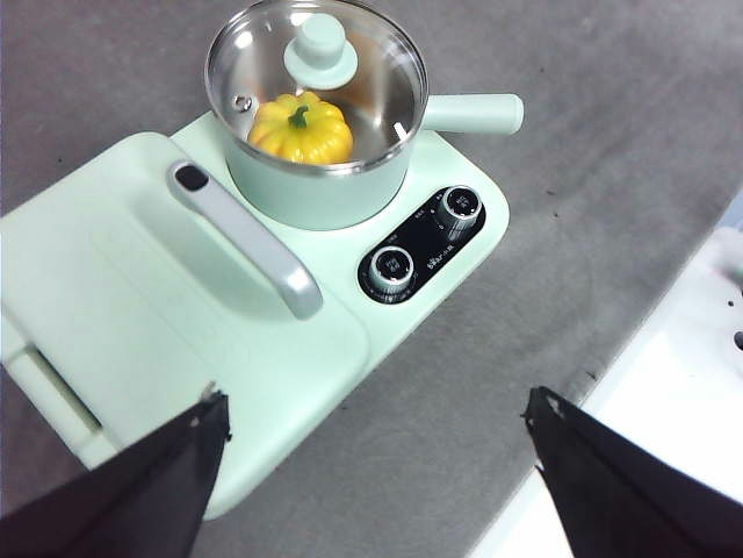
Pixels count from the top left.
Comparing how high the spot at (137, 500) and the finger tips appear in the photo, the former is lower.
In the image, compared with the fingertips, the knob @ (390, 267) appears higher.
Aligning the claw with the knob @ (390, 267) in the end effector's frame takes 1cm to the right and 6cm down.
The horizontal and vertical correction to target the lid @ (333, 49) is 3cm to the left and 9cm up.
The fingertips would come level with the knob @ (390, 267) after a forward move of 28cm.
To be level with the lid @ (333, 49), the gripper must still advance 26cm.
